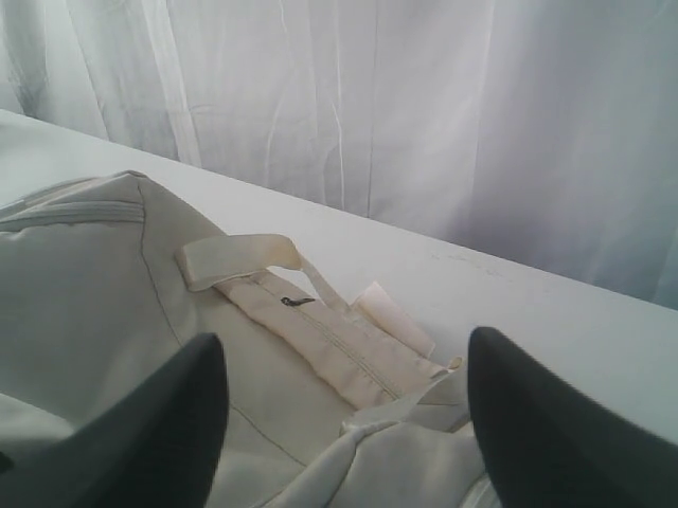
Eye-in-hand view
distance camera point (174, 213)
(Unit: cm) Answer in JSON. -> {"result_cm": 47.3}
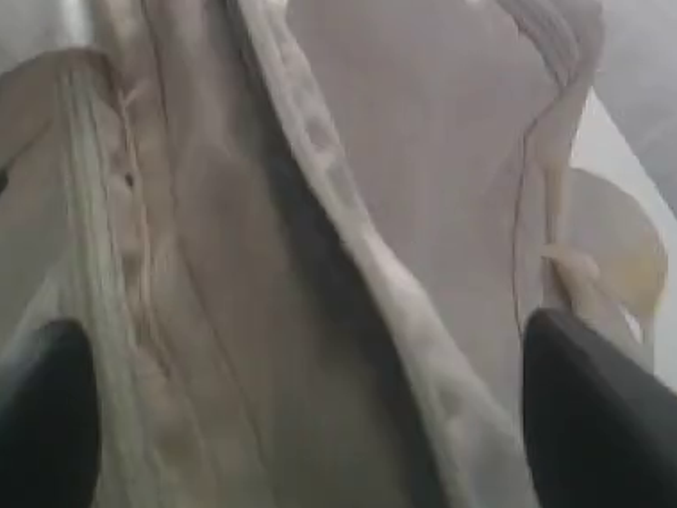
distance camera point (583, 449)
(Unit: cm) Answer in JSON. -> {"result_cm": 11.0}
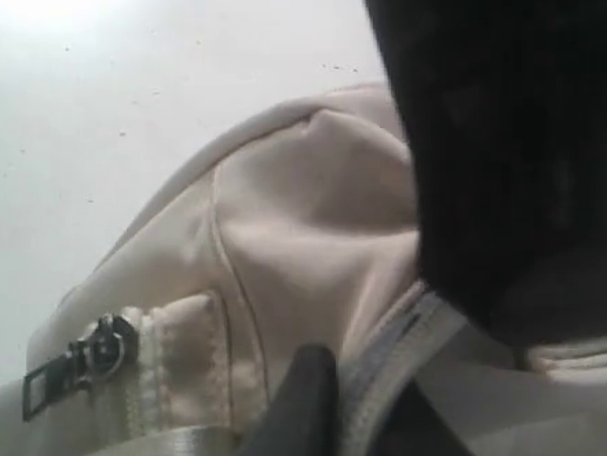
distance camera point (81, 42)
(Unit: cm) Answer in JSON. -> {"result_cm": 43.2}
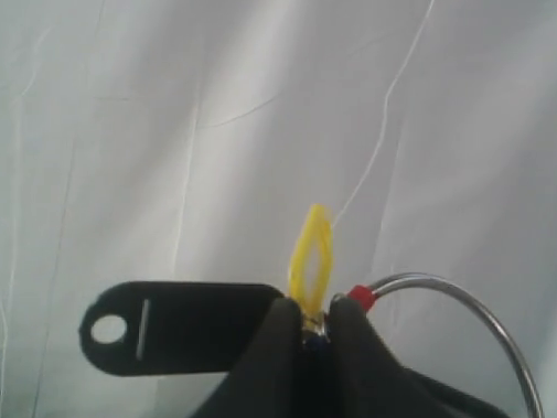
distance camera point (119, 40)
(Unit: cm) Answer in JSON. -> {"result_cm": 66.4}
